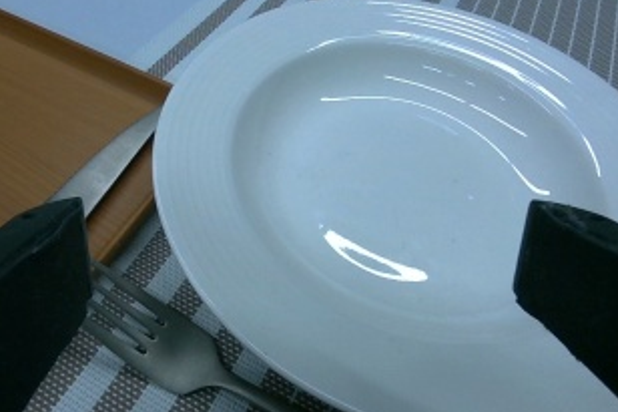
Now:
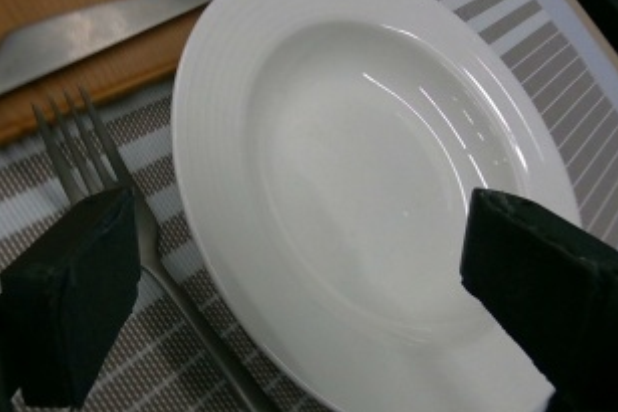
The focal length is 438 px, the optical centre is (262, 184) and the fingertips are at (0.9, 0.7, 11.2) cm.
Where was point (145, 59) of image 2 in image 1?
[134, 195]
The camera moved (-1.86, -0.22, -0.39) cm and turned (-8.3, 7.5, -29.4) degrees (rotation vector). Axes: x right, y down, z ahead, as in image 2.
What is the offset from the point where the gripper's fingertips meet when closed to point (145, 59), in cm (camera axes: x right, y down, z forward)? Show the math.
Same point in image 1: (134, 195)
Lens distortion: small
With the camera's turn undone = (134, 195) rotated by (8.3, -7.5, 29.4) degrees = (97, 49)
Parallax in x = 97 - 145 = -48 px
Pixels from centre = 97 - 262 = -165 px
Depth = (focal length · move right - pixels from centre · move ahead) / parallax = (438 · (-1.86) - (-165) · (-0.39)) / (-48) = (-814.68 - 64.35) / (-48) = -879.03 / (-48) = 18.3 cm
Right of the camera = (x - centre x) · depth / focal length = (145 - 262) · 18.3 / 438 = -4.9 cm
Down from the camera = (y - centre y) · depth / focal length = (59 - 184) · 18.3 / 438 = -5.2 cm
Offset = (right, down, depth) - fingertips = (-4.9, -5.2, 18.3) - (0.9, 0.7, 11.2) = (-5.8, -5.9, 7.1) cm
Between the fingers? no
